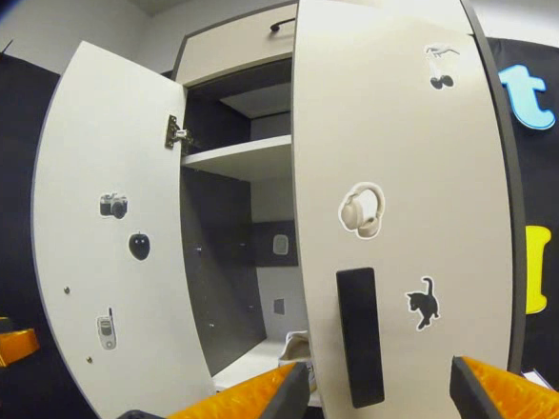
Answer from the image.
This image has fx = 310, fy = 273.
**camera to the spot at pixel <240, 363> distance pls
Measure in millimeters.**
571 millimeters

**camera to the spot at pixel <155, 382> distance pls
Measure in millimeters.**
349 millimeters

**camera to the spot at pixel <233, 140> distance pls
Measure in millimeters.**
693 millimeters

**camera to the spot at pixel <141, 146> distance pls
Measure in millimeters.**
409 millimeters

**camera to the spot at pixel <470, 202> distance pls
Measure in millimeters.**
297 millimeters

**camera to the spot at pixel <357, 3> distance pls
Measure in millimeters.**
401 millimeters

